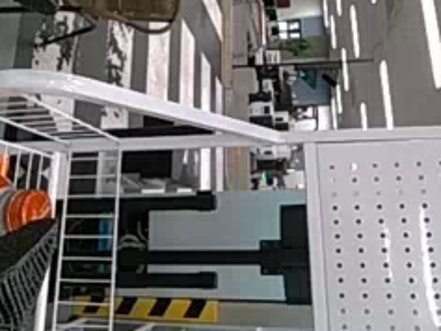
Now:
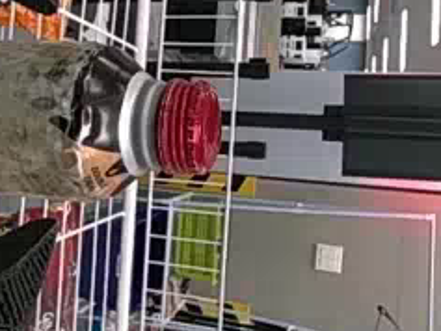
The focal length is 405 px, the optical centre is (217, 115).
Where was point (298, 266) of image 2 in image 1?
out of view
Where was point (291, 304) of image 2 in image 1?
out of view
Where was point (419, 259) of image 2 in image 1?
out of view
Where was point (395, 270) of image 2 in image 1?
out of view
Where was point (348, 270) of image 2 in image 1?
out of view
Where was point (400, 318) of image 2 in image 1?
out of view
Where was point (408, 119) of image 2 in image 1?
hidden
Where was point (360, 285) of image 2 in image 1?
out of view
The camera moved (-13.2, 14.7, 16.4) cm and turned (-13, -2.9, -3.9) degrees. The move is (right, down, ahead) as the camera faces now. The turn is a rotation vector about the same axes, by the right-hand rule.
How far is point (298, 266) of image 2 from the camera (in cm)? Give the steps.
In image 1: out of view, so can't triangulate
Depth by eye ≈ 191.6 cm
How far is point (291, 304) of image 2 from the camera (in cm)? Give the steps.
In image 1: out of view, so can't triangulate
Depth by eye ≈ 190.5 cm
